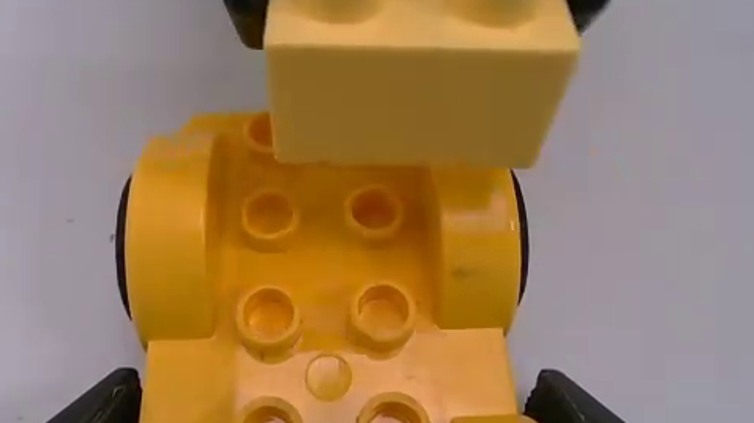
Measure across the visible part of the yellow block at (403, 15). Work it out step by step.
True size: about 3.1 cm
Edge pixels: (269, 13), (571, 19)
Apparent size = sqrt((571 - 269)^2 + (19 - 13)^2) = 302 px
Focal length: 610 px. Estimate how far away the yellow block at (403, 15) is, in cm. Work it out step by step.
Depth = focal length * true size / apparent size = 610 * 3.1 / 302 = 6.3 cm
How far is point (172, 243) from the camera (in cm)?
8.5
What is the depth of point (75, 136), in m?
0.129
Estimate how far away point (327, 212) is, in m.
0.096
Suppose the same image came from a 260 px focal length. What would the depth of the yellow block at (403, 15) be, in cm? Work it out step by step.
Depth = focal length * true size / apparent size = 260 * 3.1 / 302 = 2.7 cm
